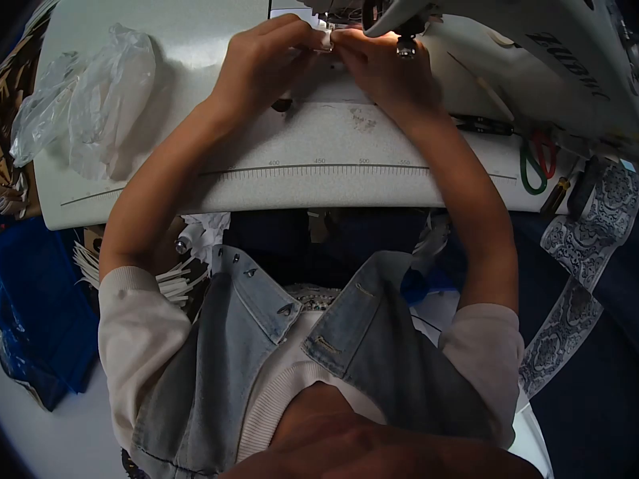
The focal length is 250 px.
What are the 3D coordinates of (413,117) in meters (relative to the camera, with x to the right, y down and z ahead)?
(0.085, -0.113, 0.195)

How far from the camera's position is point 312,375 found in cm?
21.7

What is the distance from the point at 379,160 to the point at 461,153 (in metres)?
0.09

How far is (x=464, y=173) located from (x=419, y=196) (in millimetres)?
77

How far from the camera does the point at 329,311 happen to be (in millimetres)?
244

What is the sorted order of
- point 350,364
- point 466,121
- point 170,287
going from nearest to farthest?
point 350,364
point 466,121
point 170,287

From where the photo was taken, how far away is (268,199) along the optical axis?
0.904ft

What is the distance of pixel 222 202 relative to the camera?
0.891 ft

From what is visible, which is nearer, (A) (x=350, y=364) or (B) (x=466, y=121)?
(A) (x=350, y=364)

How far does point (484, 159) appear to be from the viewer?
258 mm

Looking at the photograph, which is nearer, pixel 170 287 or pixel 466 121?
pixel 466 121

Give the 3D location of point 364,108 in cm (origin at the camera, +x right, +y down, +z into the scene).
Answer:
(4.7, -14.1, 23.5)

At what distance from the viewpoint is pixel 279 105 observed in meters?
0.23

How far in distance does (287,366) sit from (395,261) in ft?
1.00

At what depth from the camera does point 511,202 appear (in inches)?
11.34

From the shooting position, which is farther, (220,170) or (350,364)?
(220,170)

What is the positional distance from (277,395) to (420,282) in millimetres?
947

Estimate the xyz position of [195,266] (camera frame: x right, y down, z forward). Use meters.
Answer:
(-0.528, 0.115, 0.945)

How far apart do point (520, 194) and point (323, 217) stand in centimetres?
44.7

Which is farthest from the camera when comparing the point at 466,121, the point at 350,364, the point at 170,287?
the point at 170,287

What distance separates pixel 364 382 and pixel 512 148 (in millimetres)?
356

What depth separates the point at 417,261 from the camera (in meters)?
0.93

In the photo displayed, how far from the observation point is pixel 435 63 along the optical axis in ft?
0.68
